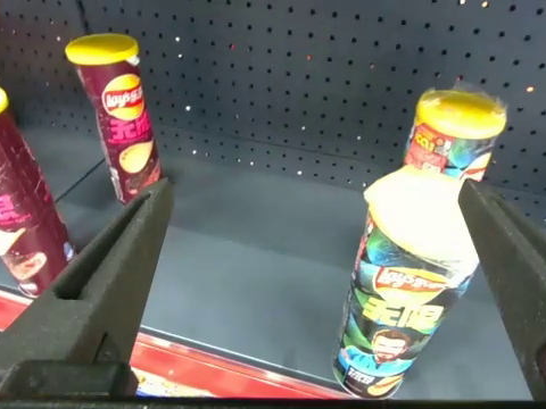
[request] Camera-to-multicoloured can near (412, 283) range? Tell me briefly.
[reply] The camera is 0.200 metres from the multicoloured can near (412, 283).
[request] For the log: distance between the multicoloured can near (412, 283) and the point at (150, 318)? Tell me briefly.
[reply] It's about 0.278 metres.
[request] Would the point at (462, 257) be more than 0.082 metres from the camera in this shot? (yes/no)
[reply] yes
[request] Of the point at (296, 297) and the point at (42, 38), which is a longer way from the camera? Tell me briefly.
[reply] The point at (42, 38), by depth.
[request] I wonder if the point at (150, 318) is further away from the camera than the point at (377, 131). (yes/no)
[reply] no
[request] what is distance of the point at (495, 64) to the camera
Tell me briefly.
[reply] 0.401 metres or so.
